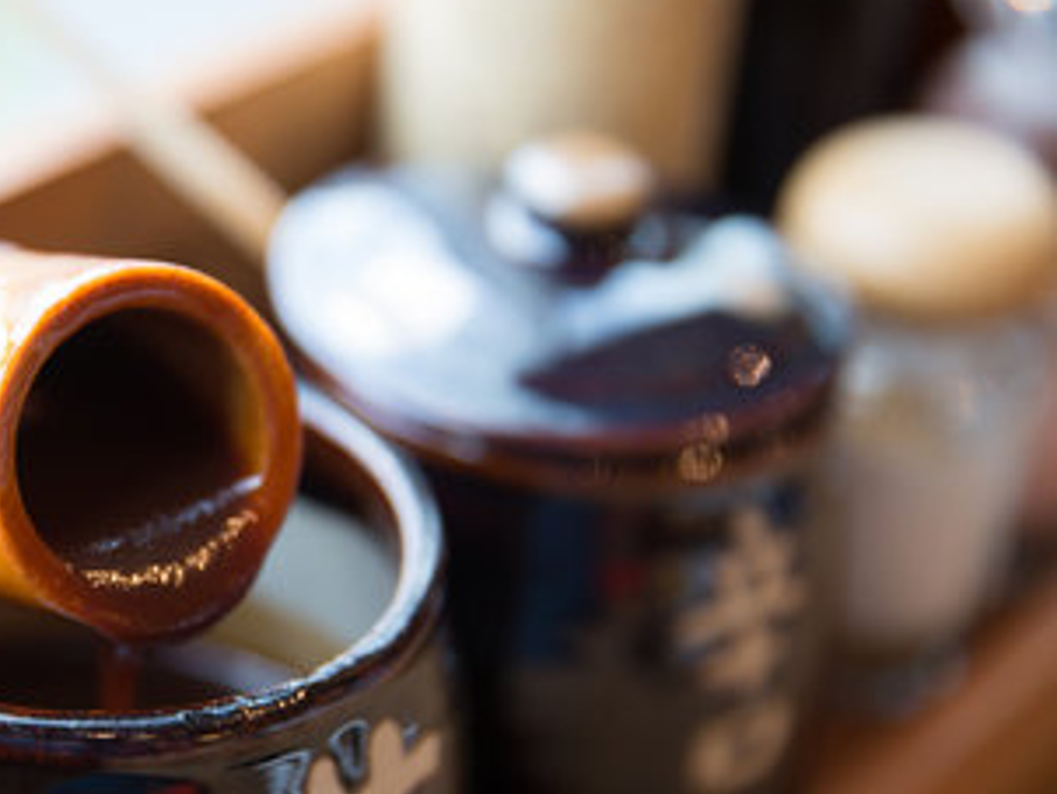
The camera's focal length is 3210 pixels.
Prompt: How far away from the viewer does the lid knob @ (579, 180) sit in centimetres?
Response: about 48.0 centimeters

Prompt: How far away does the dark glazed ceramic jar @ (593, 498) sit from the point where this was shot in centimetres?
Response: about 45.4 centimeters

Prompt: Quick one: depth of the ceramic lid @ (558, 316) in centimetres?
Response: about 46.8 centimeters

